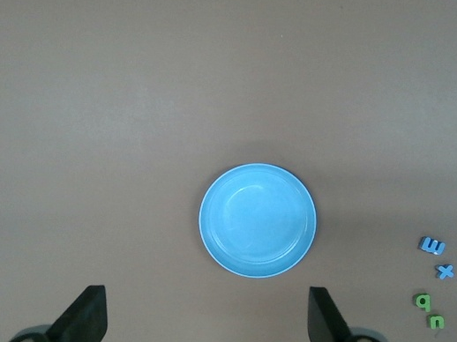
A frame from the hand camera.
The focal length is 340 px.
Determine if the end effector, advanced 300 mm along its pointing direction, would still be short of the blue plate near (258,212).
yep

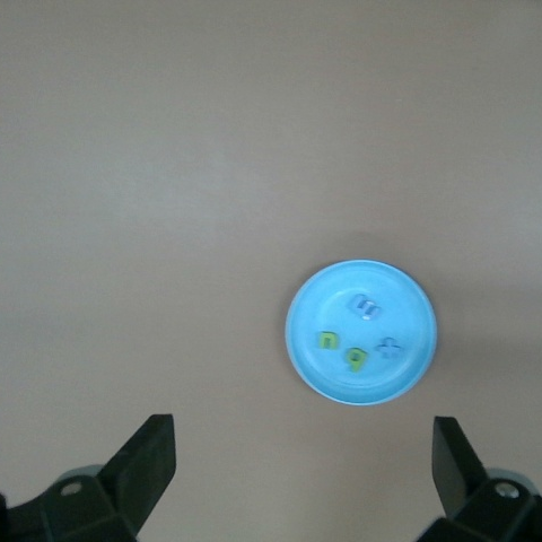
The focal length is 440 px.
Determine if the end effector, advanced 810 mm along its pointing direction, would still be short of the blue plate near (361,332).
nope

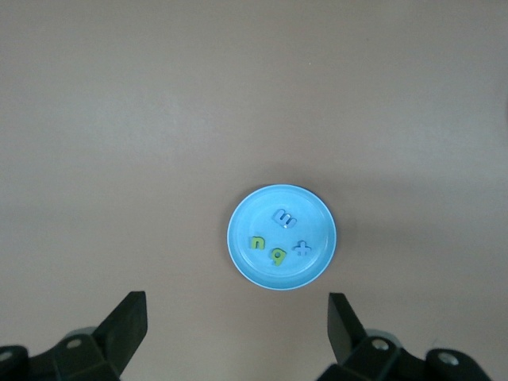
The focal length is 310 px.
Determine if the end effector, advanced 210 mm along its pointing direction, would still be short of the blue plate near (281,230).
yep

